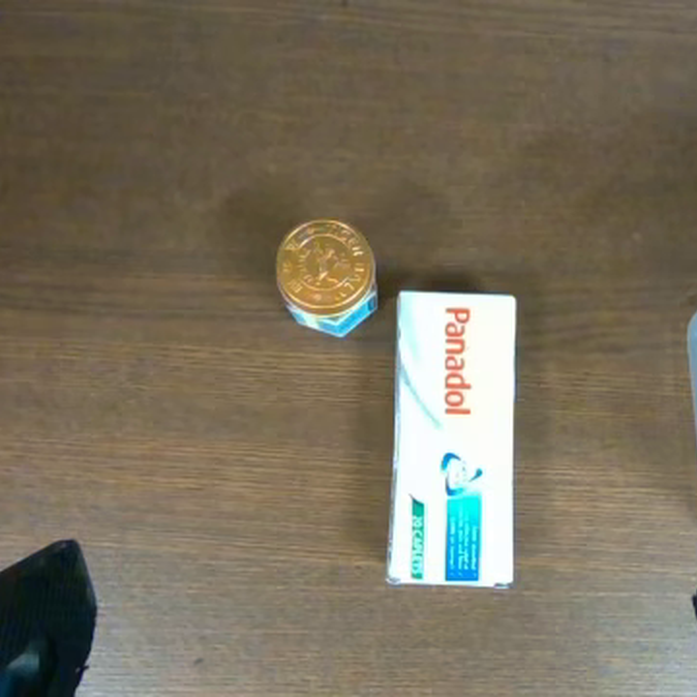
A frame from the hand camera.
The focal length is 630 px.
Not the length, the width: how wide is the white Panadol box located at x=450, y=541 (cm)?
approx. 4.8cm
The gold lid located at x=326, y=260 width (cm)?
approx. 3.8cm
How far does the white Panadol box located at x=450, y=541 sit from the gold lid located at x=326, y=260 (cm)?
approx. 12.2cm
